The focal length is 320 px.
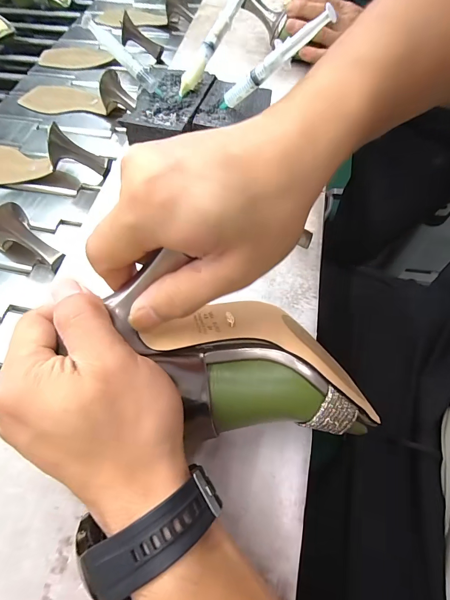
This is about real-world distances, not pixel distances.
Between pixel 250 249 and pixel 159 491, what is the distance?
0.12m

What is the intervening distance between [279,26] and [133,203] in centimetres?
49.9

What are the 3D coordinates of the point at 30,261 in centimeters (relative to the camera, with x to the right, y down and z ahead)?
(-23.4, -4.6, 38.9)

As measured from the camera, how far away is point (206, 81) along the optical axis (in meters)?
0.41

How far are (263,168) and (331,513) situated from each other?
0.45 m

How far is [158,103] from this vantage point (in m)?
0.40

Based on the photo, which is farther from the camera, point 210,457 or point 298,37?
point 298,37

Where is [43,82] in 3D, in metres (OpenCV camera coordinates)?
(-0.334, -0.400, 0.596)

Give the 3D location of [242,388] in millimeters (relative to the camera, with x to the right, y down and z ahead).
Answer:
(11, 57, 208)

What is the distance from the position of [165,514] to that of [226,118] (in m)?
0.39

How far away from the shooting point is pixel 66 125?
1.699 feet

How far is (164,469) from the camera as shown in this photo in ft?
0.50

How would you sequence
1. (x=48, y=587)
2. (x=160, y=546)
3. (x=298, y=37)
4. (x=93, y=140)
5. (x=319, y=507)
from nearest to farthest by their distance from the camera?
(x=160, y=546) → (x=48, y=587) → (x=298, y=37) → (x=319, y=507) → (x=93, y=140)

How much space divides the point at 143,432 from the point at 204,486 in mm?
42

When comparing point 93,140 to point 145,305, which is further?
point 93,140

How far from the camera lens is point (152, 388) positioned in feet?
0.52

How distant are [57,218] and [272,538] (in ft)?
1.38

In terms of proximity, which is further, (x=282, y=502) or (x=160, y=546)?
(x=282, y=502)

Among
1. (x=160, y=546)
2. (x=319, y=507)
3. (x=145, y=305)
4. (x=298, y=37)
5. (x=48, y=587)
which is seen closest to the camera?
(x=160, y=546)

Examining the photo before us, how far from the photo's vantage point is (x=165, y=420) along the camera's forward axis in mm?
157

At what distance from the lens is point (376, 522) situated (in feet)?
1.33

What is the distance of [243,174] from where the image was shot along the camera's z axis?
147 mm

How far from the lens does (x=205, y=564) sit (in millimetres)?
144
